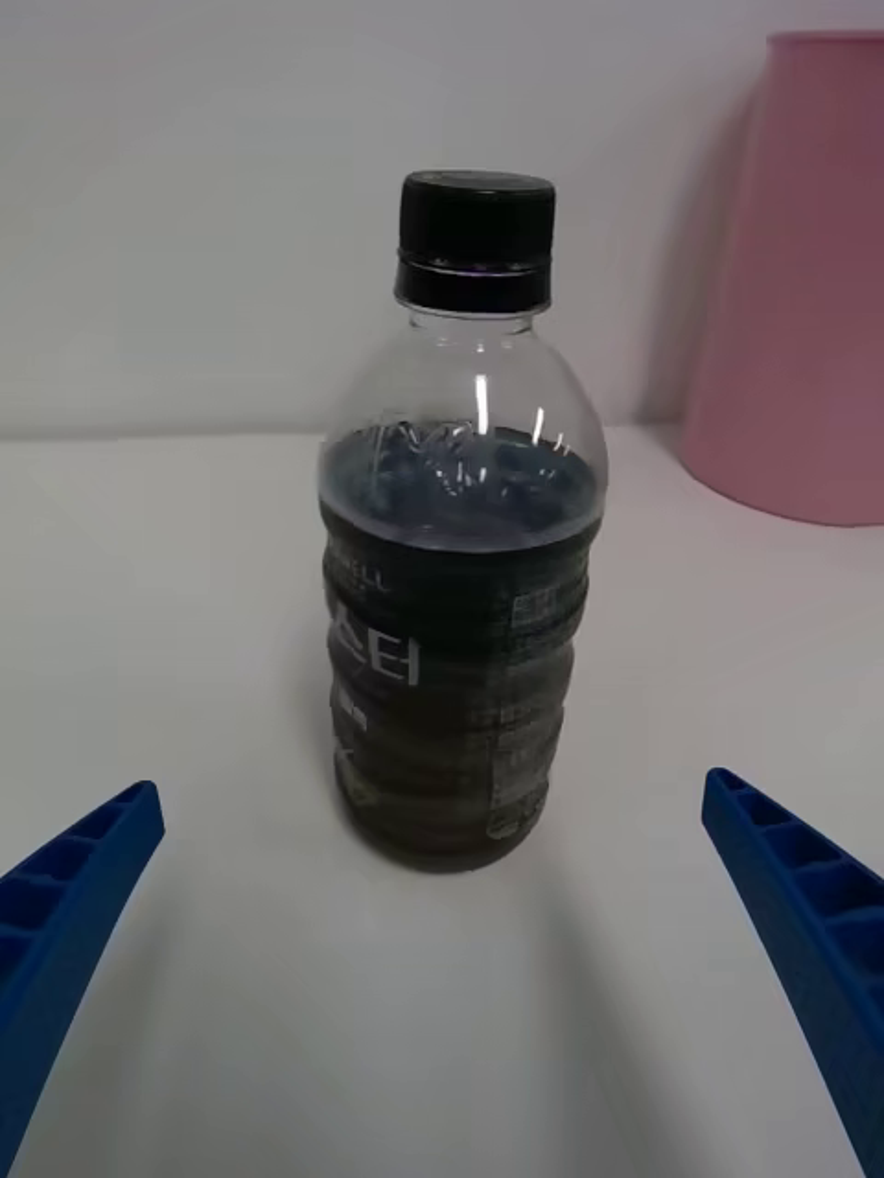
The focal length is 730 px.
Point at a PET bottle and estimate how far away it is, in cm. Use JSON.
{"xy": [463, 532], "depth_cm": 14.8}
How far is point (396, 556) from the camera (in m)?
0.152
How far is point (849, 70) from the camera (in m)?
0.311
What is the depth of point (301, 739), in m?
0.258
